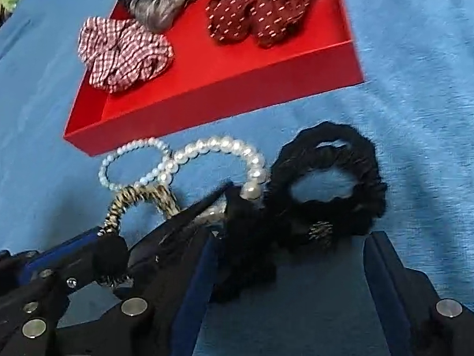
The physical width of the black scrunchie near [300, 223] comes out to 6.1 centimeters.
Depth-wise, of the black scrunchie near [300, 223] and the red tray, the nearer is the black scrunchie.
